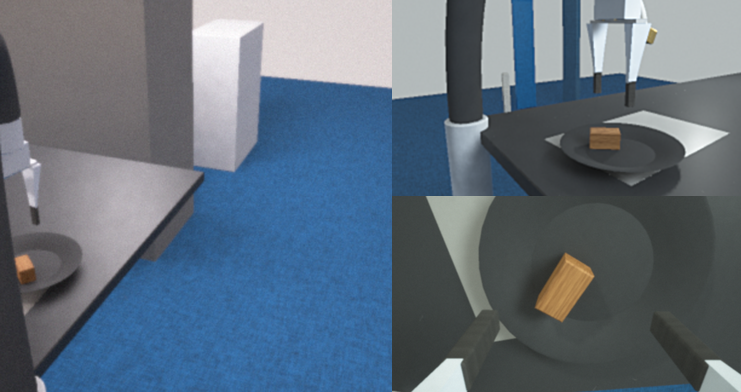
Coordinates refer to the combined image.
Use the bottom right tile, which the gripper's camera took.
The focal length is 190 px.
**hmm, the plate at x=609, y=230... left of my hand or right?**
right

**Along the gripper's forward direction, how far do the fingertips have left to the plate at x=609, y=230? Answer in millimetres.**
89 millimetres

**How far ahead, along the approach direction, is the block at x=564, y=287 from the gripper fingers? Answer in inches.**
2.3 inches

